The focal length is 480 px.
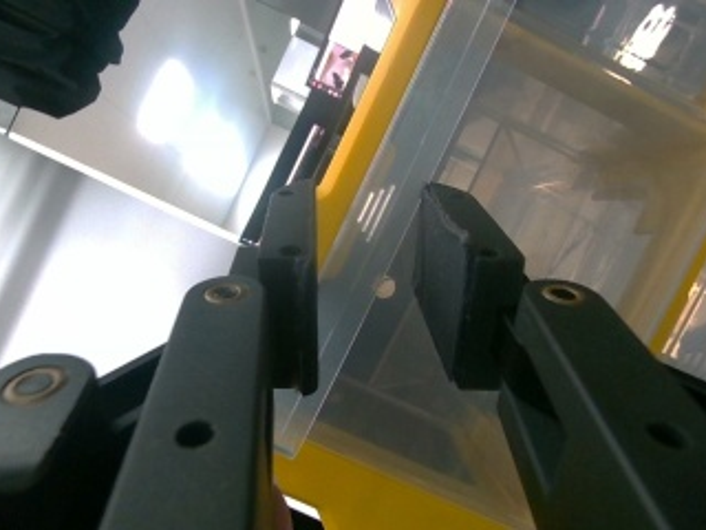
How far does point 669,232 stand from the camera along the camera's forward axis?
0.121 metres

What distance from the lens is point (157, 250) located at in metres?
1.698

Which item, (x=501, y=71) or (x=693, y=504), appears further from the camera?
(x=501, y=71)

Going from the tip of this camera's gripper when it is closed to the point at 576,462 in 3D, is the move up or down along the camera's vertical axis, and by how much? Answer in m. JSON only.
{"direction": "down", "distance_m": 0.029}

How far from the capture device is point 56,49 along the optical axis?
120.8cm

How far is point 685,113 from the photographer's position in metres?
0.117

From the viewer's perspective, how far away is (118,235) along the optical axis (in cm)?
166.0

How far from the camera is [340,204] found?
10.5 centimetres

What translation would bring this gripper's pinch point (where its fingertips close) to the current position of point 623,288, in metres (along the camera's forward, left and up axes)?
(0.017, -0.068, -0.010)

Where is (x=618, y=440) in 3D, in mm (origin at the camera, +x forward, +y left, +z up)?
(54, -29, -19)

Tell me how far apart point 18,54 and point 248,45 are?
3.478 ft

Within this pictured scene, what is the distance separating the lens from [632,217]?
0.401ft

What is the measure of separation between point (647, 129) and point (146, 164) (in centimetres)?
205.0

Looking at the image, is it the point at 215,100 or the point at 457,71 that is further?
the point at 215,100

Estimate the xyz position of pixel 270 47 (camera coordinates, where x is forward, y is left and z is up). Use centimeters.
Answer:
(213.3, 37.4, 97.7)

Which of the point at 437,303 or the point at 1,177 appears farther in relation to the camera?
the point at 1,177

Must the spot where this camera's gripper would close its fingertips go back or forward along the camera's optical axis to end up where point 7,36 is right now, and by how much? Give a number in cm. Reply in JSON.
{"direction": "forward", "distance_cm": 106.8}

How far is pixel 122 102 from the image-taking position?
183.9 centimetres

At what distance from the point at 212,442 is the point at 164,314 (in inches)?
69.52

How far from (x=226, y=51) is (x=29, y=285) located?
4.036ft

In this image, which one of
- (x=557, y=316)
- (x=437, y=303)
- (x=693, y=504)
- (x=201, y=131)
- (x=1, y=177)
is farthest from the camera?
(x=201, y=131)

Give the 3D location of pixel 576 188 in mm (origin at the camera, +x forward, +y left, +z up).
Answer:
(120, -55, 19)

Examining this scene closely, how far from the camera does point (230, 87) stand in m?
2.101

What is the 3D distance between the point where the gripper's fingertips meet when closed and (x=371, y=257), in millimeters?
8

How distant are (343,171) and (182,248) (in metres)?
1.742

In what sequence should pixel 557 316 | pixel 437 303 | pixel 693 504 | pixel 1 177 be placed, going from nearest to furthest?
pixel 693 504, pixel 557 316, pixel 437 303, pixel 1 177

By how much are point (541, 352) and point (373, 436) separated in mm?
57
